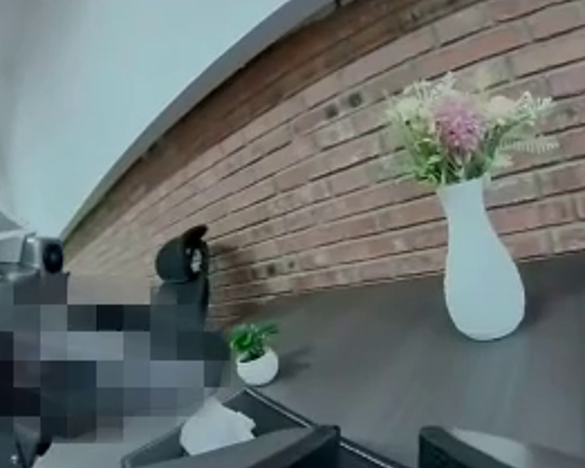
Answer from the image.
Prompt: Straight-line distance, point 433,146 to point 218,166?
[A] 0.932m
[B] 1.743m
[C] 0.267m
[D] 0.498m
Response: [A]

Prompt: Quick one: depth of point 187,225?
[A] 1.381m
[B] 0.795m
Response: [A]

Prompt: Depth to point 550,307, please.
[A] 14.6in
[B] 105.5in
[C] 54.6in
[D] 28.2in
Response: [A]

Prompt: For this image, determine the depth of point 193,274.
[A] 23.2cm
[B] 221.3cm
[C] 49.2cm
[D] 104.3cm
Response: [D]

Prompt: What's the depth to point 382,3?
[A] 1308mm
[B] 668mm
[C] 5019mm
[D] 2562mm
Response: [B]

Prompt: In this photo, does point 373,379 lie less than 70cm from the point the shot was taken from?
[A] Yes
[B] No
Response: [A]

